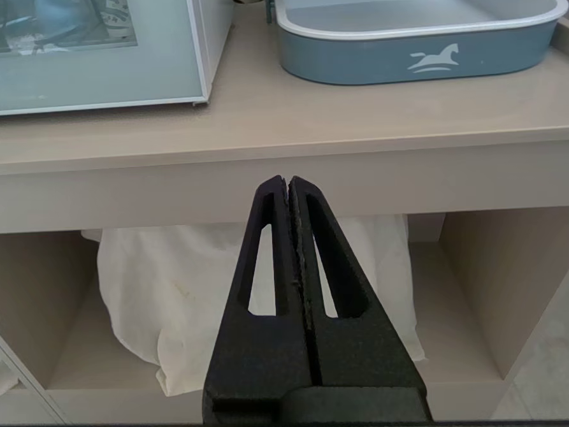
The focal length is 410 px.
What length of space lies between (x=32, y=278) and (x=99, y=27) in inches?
19.86

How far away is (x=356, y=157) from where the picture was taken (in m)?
0.415

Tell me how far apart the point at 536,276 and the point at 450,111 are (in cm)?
33.3

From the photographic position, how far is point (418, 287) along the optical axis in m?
0.875

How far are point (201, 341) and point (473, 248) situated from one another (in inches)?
21.00

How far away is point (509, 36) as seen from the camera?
1.541 ft

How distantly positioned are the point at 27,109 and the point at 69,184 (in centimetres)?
11.1

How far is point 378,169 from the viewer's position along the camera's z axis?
426 mm

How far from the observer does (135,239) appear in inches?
24.35

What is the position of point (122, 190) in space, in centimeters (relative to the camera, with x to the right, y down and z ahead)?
(-17.3, -2.4, 43.1)

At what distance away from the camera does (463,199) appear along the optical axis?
1.518 ft

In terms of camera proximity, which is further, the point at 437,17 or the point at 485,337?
the point at 485,337

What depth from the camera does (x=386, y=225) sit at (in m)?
0.645

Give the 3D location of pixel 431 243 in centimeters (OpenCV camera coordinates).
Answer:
(32.5, 6.6, 95.5)

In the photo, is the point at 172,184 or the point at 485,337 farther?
the point at 485,337

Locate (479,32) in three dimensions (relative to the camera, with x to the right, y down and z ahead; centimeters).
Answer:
(21.0, -19.6, 46.3)

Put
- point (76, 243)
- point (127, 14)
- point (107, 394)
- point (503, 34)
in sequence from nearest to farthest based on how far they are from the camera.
point (127, 14), point (503, 34), point (107, 394), point (76, 243)

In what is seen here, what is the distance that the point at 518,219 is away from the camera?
2.148 feet

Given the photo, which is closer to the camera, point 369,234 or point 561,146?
point 561,146

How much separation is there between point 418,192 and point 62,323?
716 mm

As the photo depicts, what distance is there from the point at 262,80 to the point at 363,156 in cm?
18.7

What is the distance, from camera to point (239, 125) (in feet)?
1.428

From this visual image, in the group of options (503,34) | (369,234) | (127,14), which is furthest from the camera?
(369,234)
